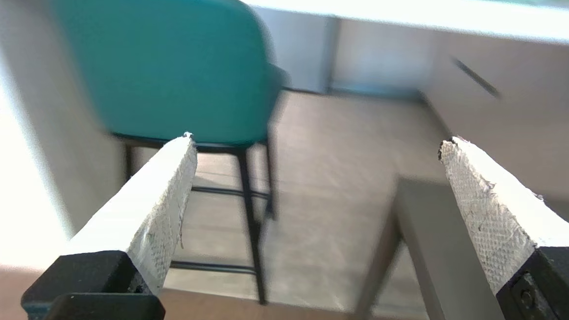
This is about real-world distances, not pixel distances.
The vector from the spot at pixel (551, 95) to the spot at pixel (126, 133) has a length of 131 cm.
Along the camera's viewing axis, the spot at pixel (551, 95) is 106 cm out.
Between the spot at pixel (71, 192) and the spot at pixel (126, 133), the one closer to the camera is the spot at pixel (126, 133).
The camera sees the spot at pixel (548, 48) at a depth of 109 cm.
